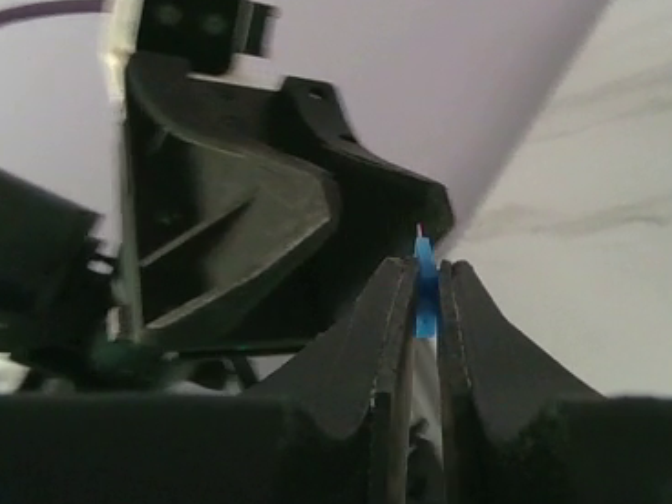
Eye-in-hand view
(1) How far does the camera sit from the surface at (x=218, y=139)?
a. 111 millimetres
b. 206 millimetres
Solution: b
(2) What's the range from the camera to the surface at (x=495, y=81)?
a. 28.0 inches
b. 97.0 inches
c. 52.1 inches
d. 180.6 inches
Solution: a
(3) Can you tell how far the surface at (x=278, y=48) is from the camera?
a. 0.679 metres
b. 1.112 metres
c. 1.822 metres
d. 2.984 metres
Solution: a
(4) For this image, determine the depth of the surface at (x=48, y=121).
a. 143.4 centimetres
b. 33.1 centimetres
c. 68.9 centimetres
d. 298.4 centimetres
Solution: c
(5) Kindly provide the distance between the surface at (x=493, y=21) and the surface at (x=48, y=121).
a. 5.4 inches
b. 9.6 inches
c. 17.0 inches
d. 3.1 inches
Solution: c
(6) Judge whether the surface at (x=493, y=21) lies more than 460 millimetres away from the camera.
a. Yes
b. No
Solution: a
